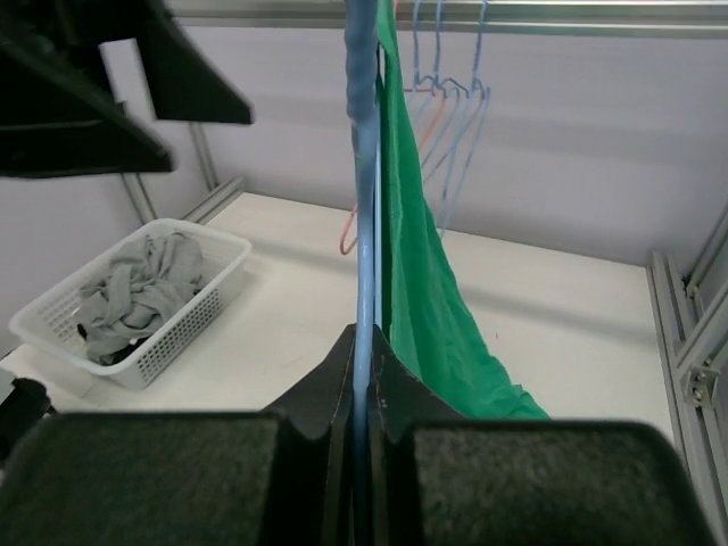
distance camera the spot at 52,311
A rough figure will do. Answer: About 77 cm.
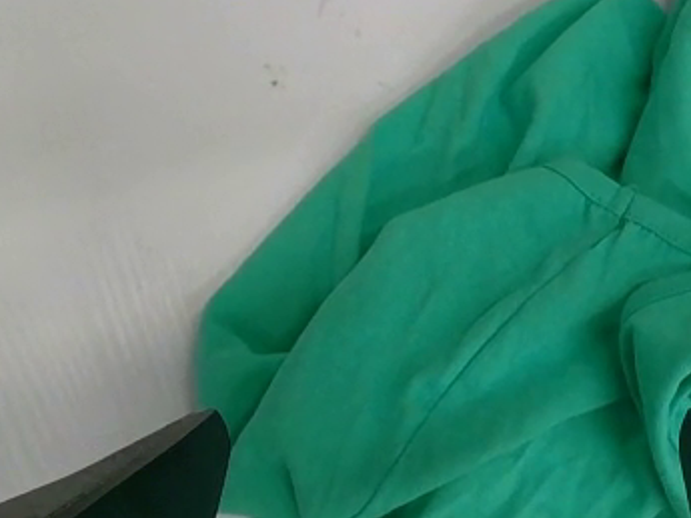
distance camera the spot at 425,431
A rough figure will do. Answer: About 24 cm.
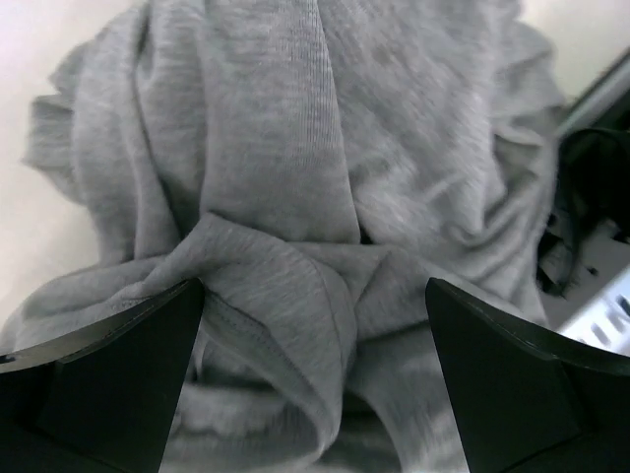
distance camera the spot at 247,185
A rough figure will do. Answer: About 13 cm.
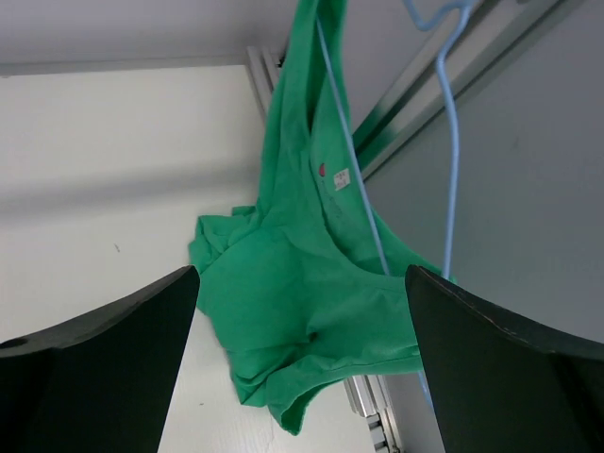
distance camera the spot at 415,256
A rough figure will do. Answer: About 25 cm.
